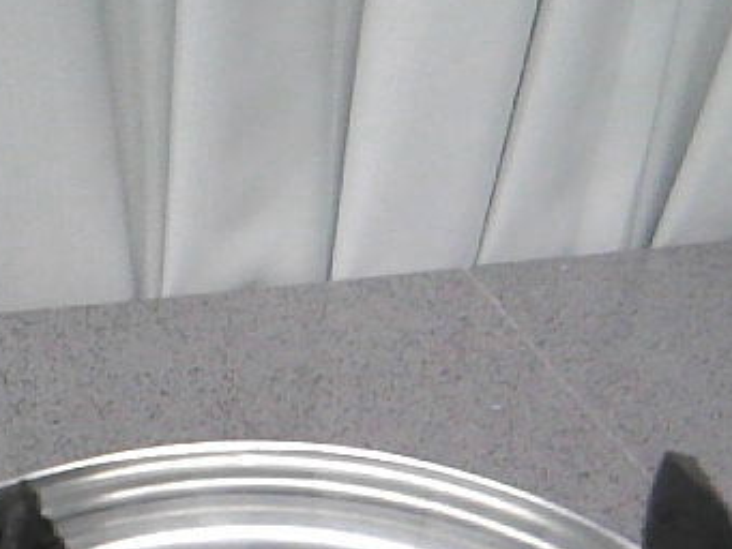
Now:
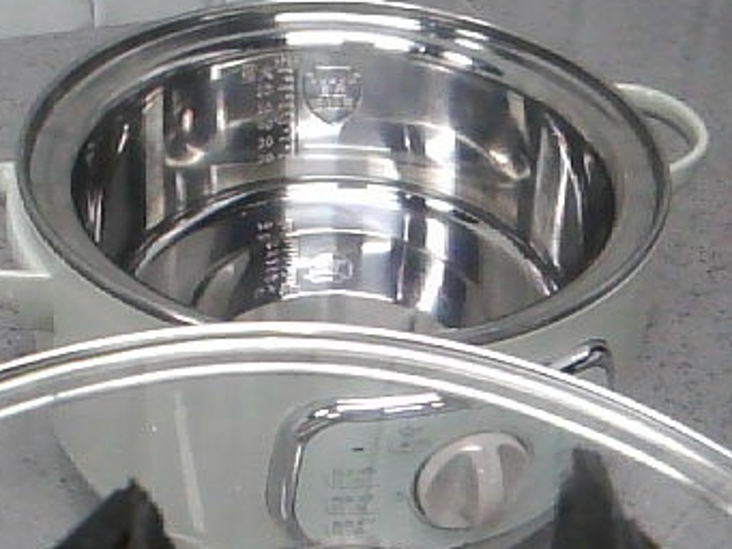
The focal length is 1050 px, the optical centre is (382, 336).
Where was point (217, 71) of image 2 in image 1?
out of view
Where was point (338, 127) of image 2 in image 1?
out of view
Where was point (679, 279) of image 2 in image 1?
out of view
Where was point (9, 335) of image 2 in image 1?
out of view
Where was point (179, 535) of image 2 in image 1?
out of view
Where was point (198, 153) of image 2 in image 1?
out of view
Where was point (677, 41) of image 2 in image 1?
out of view
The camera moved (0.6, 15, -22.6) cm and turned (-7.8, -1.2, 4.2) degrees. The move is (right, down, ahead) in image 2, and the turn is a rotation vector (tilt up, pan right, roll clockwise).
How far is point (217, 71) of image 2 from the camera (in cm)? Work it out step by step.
Match in image 1: out of view, so can't triangulate
Depth ~ 45.6 cm
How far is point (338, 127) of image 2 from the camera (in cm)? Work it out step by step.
Match in image 1: out of view, so can't triangulate
Depth ~ 48.9 cm
